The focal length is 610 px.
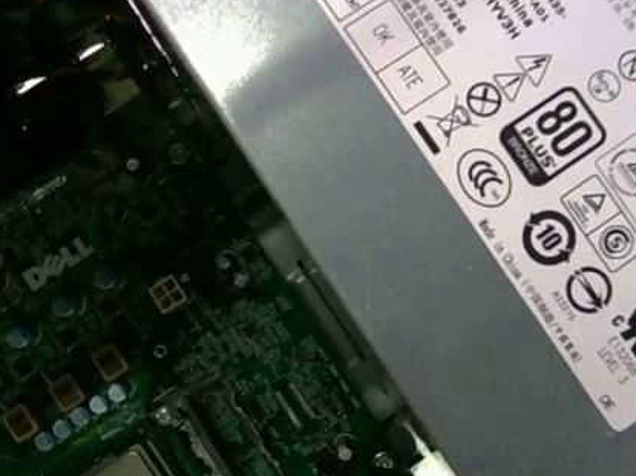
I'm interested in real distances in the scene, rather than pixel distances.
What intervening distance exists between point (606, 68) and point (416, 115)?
0.03 meters

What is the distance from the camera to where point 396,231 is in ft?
0.25

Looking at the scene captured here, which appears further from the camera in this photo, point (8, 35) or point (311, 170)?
point (8, 35)

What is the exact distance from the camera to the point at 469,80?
7.8 cm

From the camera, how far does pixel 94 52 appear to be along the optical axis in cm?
18.9

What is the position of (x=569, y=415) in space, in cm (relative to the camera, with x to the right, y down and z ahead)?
(3.2, 2.2, 7.5)

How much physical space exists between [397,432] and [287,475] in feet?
0.14

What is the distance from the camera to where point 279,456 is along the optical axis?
0.21 meters

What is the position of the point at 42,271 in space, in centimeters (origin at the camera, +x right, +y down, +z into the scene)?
(-9.8, 1.2, 21.6)

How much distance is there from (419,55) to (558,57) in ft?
0.06

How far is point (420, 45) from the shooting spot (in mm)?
79

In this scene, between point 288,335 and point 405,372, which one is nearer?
point 405,372

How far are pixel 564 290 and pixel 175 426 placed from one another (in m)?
0.17

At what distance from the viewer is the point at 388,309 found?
0.08 m

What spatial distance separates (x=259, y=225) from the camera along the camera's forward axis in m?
0.22

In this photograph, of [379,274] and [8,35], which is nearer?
[379,274]

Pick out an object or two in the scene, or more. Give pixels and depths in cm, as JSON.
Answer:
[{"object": "labelled power supply", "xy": [480, 141], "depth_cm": 7.8}]

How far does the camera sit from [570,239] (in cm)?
7.7
